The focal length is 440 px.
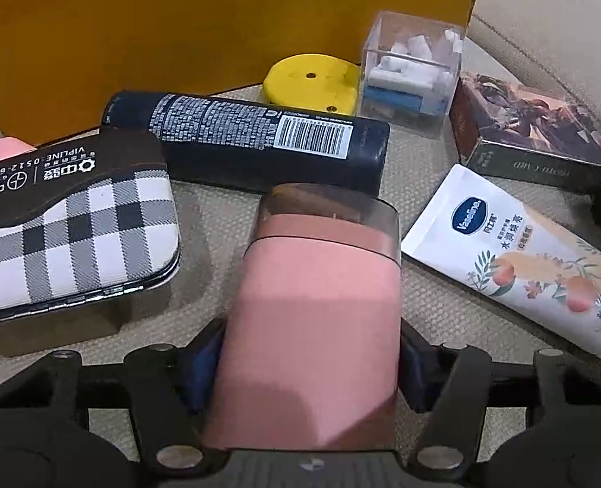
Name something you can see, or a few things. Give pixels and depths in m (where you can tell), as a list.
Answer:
- clear plastic cube [411, 70]
- clear cap [329, 207]
- yellow disc [310, 82]: 0.212 m
- dark spray can [250, 141]: 0.176 m
- white Vaseline tube [530, 260]: 0.153 m
- plaid case [43, 230]: 0.119 m

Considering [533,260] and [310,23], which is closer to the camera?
[533,260]

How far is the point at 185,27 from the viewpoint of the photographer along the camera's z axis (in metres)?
0.19

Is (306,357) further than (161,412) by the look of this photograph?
Yes

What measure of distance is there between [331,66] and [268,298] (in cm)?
14.9

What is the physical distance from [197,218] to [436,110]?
12.4 cm

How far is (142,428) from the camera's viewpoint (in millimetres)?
69

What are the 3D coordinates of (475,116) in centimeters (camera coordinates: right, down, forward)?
(8.3, -6.0, 19.2)

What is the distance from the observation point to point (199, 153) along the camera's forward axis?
181 mm

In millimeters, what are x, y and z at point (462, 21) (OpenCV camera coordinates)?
(95, -130, 222)

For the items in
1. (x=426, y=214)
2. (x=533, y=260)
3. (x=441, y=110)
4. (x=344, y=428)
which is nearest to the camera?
(x=344, y=428)

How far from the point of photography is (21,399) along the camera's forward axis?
7.6 cm

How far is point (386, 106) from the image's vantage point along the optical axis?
20.7cm

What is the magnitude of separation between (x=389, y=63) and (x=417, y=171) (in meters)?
0.05

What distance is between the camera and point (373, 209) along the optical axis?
5.15 inches

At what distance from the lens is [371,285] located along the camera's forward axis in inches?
4.59

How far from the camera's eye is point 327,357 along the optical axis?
105mm
